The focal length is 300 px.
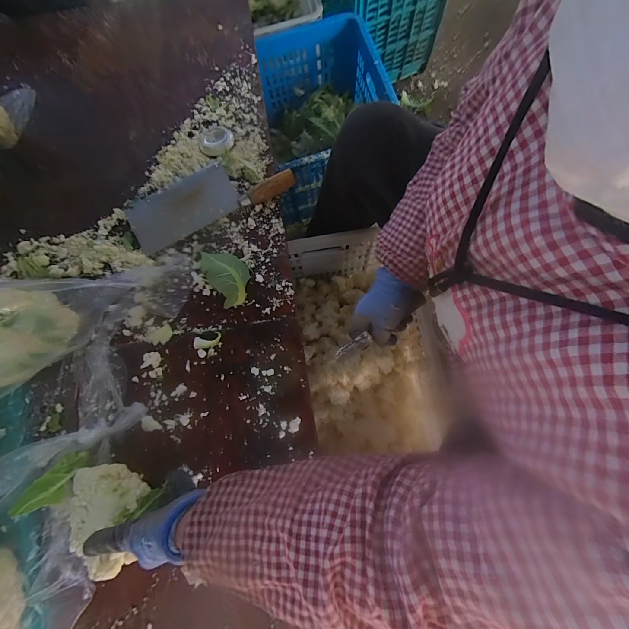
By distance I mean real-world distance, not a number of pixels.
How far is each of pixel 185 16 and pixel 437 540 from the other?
0.896 metres

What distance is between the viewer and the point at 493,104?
0.627ft

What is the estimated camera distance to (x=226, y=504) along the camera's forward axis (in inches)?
11.35

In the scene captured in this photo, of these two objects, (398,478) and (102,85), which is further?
(102,85)

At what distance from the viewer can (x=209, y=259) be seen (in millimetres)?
481

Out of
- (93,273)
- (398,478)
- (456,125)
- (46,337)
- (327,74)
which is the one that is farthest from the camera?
(327,74)

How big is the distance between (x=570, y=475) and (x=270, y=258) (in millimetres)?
438

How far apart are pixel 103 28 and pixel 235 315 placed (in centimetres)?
66.0

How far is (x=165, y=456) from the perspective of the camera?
0.429m

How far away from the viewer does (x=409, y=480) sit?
23.3cm

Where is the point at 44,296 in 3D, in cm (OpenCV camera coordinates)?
(-38.6, -2.6, 43.5)

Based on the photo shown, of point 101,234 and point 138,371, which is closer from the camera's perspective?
point 138,371

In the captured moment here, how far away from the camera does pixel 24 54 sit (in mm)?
594

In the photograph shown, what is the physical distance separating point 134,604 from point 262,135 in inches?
28.80

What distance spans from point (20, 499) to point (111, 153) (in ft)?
1.843

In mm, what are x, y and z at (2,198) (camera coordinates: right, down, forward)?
(-534, -199, 521)

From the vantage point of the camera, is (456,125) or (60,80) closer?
(456,125)

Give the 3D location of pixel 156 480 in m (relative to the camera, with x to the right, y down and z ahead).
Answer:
(-0.219, 0.230, 0.422)

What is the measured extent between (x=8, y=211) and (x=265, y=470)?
2.088 ft

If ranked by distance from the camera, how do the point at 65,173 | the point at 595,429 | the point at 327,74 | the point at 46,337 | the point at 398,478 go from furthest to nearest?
the point at 327,74
the point at 65,173
the point at 46,337
the point at 398,478
the point at 595,429

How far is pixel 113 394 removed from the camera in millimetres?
441

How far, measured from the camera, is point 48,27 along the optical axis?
596 millimetres

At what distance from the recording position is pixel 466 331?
8.48 inches
